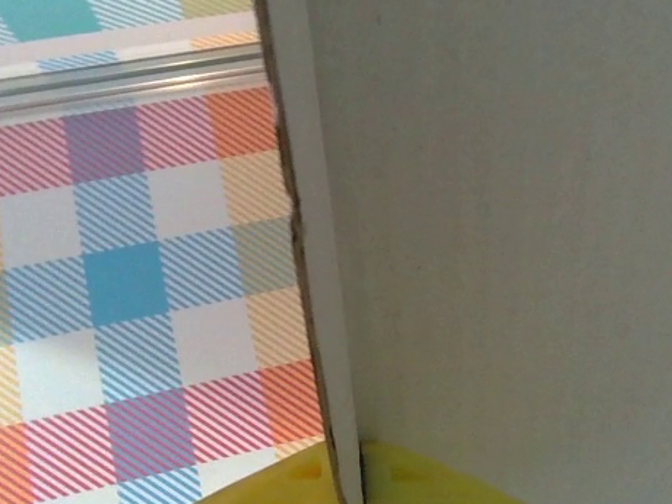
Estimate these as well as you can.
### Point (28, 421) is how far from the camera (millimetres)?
634 mm, roughly.

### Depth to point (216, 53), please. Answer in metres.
Point (216, 53) sits about 0.711 m away.

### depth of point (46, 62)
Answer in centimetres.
It's about 66.5 cm away.

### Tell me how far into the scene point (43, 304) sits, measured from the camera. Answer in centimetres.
It's 66.1 cm away.

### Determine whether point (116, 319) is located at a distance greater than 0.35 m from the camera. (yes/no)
Yes.

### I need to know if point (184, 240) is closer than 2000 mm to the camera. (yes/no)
Yes.

